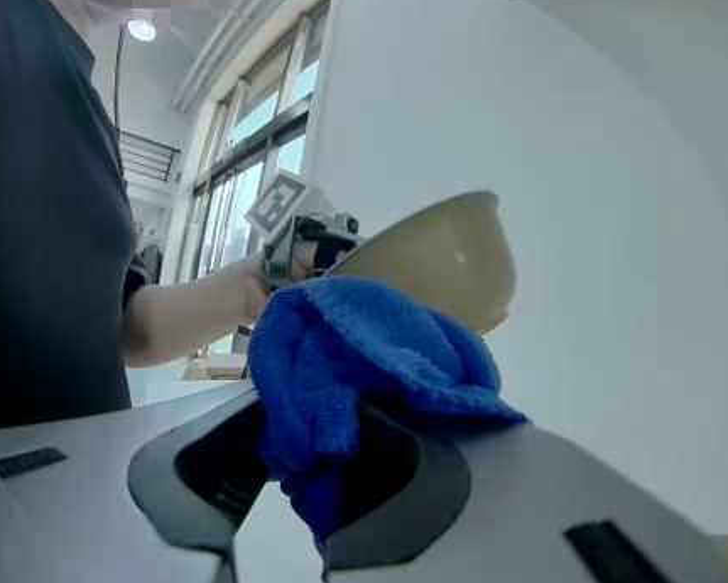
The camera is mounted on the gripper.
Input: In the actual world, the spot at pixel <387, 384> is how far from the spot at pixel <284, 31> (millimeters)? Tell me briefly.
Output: I get 3876 mm.
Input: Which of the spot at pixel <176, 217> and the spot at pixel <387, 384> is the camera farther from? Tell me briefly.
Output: It's the spot at pixel <176, 217>.
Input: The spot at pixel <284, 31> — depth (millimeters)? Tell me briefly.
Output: 2080 mm, roughly.
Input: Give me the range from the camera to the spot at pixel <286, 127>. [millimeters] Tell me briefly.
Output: It's roughly 1795 mm from the lens.
